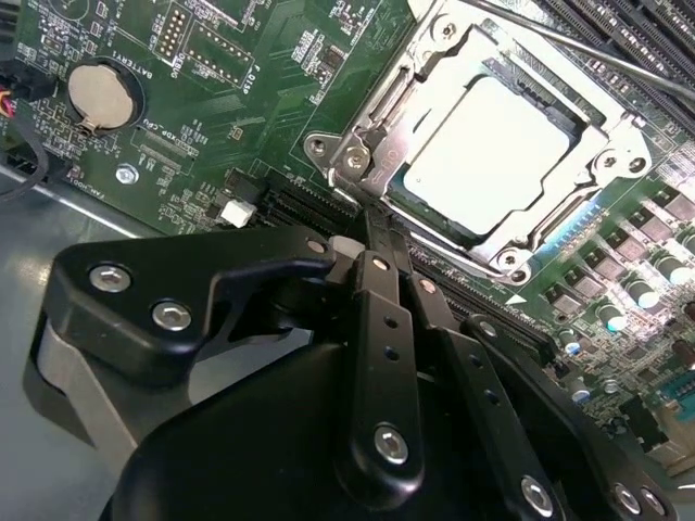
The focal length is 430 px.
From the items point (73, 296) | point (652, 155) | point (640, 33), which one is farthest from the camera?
point (652, 155)

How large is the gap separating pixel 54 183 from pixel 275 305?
0.340ft

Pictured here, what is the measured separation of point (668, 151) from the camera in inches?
5.61

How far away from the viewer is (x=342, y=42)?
0.422 ft

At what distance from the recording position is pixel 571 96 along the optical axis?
13.3 centimetres

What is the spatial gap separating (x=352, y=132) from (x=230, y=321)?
7.4 cm

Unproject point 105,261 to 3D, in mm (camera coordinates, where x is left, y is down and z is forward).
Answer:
(41, 0, 74)

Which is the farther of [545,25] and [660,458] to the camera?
[660,458]

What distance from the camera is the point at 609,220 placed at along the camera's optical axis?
0.515 feet

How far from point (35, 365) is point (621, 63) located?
166 millimetres

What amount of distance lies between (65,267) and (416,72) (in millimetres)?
106

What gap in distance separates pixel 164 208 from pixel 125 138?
0.028 m

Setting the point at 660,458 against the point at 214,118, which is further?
the point at 660,458

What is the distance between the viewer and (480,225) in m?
0.152

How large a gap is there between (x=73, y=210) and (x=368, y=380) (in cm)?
13.4

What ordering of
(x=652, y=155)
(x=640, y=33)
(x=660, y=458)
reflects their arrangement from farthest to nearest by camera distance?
(x=660, y=458) > (x=652, y=155) > (x=640, y=33)

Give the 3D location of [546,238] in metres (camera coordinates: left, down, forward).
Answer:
(-0.073, -0.007, 0.156)

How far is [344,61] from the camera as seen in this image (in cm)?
13.1

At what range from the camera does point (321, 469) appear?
0.203 ft

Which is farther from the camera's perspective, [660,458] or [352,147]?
[660,458]

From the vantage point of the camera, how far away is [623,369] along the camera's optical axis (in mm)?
198

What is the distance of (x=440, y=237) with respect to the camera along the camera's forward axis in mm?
159

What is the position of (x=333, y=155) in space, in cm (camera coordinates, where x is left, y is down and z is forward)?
(0.4, -3.4, 14.4)
